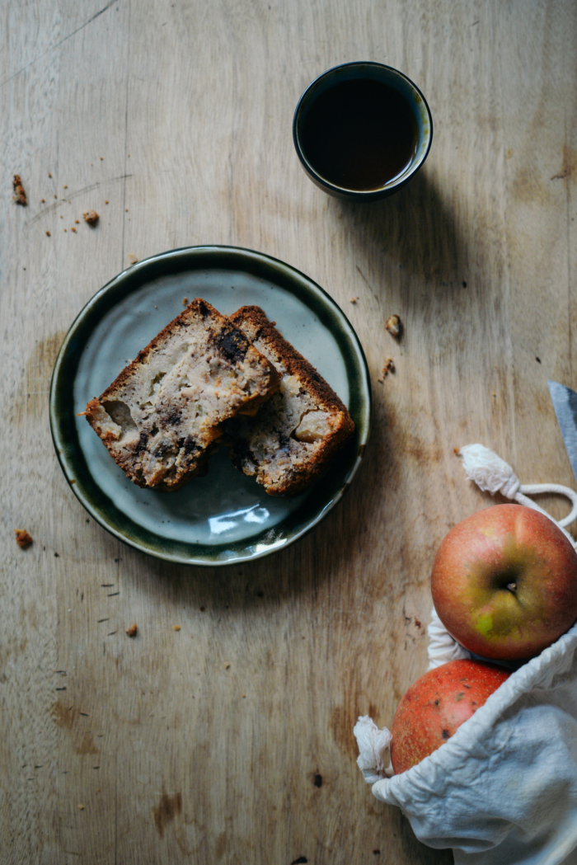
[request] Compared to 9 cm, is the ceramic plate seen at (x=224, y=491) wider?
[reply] yes
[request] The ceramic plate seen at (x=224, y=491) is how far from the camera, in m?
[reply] I'd say 0.374 m.
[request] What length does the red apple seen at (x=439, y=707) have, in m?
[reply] I make the red apple seen at (x=439, y=707) about 0.067 m.
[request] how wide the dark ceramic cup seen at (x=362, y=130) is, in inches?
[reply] 2.8 in wide.
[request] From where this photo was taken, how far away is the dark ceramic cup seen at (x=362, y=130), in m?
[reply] 0.366 m.
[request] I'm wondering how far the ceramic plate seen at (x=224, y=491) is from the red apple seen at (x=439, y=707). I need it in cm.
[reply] I'd say 15.4 cm.
